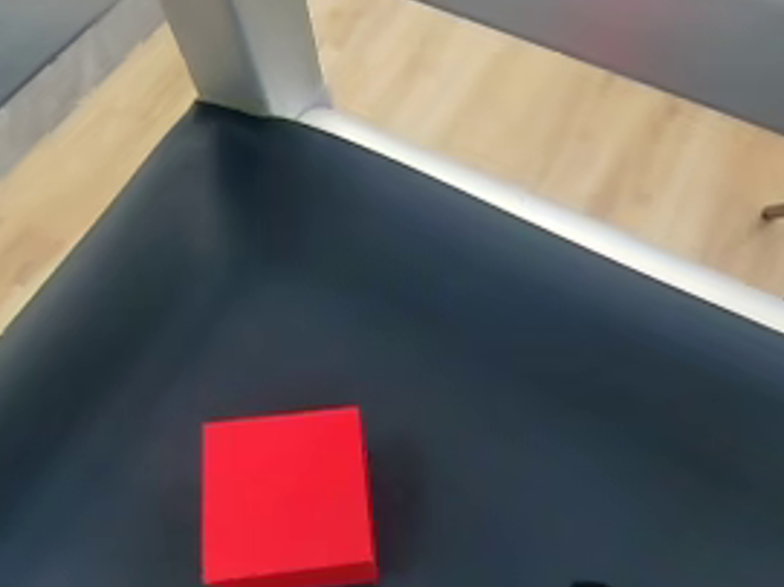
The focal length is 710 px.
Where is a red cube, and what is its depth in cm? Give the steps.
Location: (290, 501)
Edges: (201, 513), (370, 494)
Apparent size = sqrt((370 - 201)^2 + (513 - 494)^2) = 170 px
True size ≈ 3.0 cm
Depth = focal length * true size / apparent size = 710 * 3.0 / 170 = 12.5 cm
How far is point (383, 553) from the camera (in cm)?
15.2
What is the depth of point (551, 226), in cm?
18.6
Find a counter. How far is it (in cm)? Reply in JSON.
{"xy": [753, 524], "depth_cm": 15.5}
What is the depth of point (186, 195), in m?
0.189
